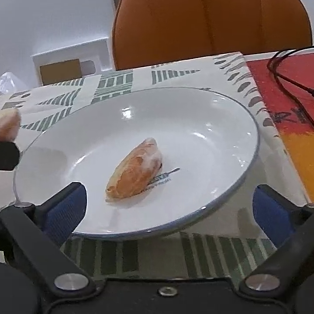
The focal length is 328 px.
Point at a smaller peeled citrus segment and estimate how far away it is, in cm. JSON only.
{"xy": [135, 169], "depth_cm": 25.8}
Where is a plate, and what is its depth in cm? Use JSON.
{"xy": [202, 123], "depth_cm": 30.6}
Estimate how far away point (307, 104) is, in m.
0.352
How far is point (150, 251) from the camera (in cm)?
20.8
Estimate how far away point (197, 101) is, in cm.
32.1
